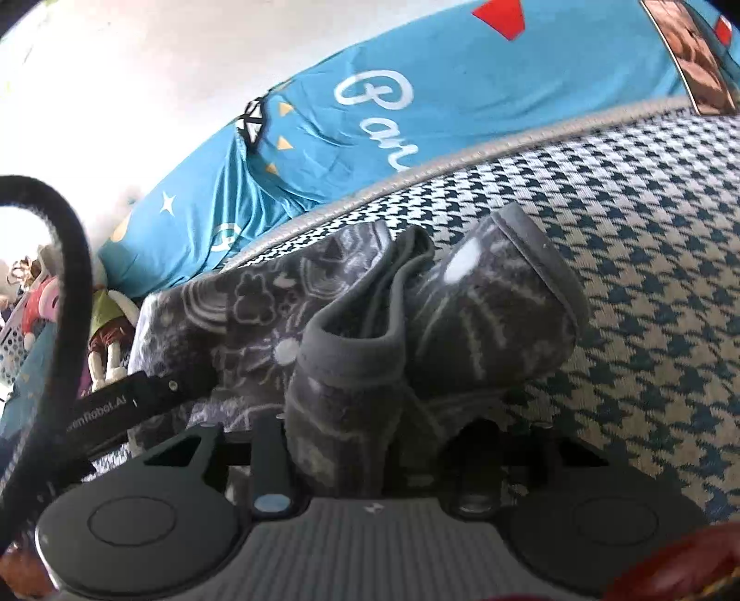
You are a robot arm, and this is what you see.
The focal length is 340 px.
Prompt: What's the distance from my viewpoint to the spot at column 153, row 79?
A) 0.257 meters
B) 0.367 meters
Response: B

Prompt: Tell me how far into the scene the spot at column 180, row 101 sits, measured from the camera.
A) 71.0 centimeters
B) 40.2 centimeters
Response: B

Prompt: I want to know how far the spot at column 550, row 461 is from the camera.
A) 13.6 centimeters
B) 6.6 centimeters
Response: B

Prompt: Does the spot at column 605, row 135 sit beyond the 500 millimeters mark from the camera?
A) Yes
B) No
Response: B

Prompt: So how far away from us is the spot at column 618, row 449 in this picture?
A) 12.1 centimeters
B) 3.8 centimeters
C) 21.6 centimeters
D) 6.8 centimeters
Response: A

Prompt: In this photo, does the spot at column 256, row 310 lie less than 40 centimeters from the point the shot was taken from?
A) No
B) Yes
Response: B

